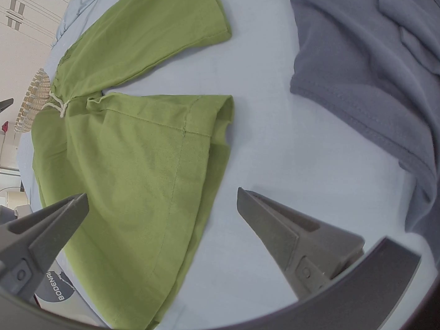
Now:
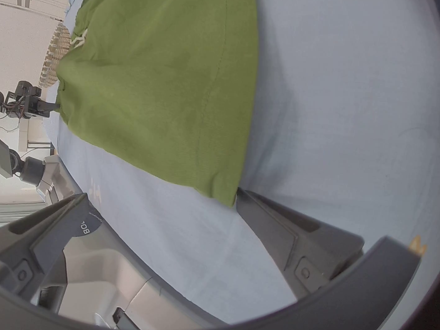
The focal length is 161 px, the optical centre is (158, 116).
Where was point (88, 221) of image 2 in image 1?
[62, 286]
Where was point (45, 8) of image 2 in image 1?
[34, 34]
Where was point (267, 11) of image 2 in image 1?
[219, 191]
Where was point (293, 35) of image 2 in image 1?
[234, 224]
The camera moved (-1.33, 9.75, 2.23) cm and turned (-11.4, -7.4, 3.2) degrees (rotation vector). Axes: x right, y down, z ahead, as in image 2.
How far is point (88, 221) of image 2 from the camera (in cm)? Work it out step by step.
In image 1: (62, 286)
Lens distortion: too large to triangulate
Estimated depth ≈ 21.7 cm
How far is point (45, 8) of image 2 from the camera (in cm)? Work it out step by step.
In image 1: (34, 34)
Lens distortion: too large to triangulate
Estimated depth ≈ 164.6 cm
